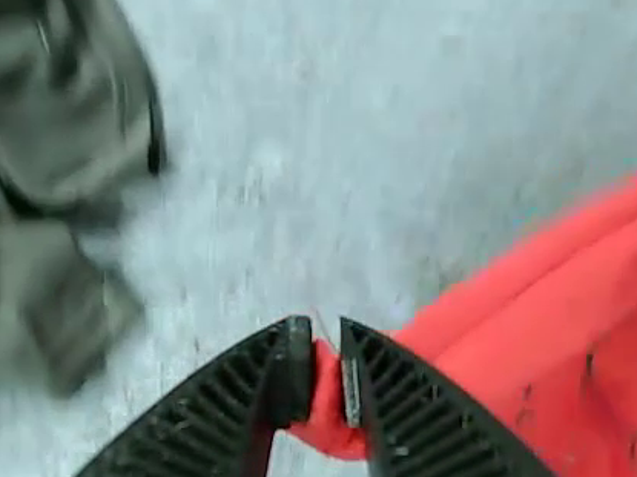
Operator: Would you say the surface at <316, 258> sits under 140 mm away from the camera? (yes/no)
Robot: no
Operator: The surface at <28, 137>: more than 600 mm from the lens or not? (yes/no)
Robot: no
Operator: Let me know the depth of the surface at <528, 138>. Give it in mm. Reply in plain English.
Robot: Estimated at 317 mm.
